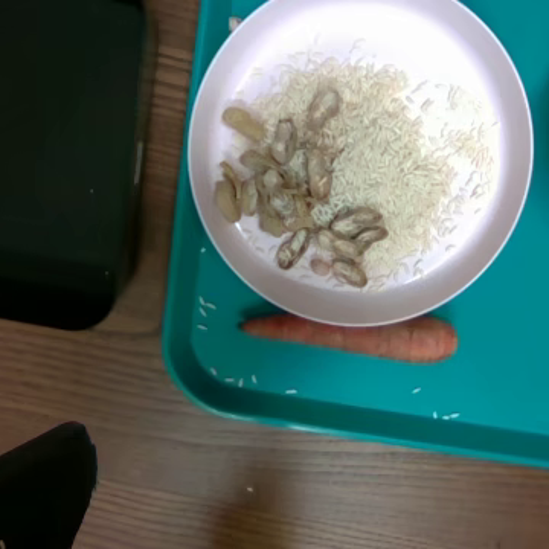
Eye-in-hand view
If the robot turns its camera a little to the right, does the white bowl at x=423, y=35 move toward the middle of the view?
Yes
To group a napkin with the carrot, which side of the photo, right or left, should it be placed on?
Right
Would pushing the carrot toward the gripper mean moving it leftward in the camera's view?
Yes
